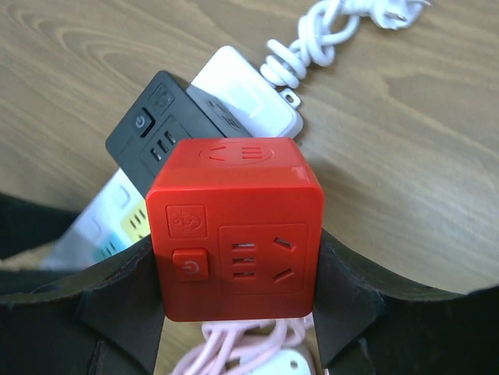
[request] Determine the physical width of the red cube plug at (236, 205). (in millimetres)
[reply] The breadth of the red cube plug at (236, 205) is about 58 millimetres.
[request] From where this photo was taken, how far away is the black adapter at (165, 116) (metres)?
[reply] Measured from the camera, the black adapter at (165, 116) is 0.185 metres away.
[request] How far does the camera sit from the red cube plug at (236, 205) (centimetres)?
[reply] The red cube plug at (236, 205) lies at roughly 10.2 centimetres from the camera.
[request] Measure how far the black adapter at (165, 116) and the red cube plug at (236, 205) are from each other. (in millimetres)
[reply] The 3D distance between the black adapter at (165, 116) and the red cube plug at (236, 205) comes to 107 millimetres.
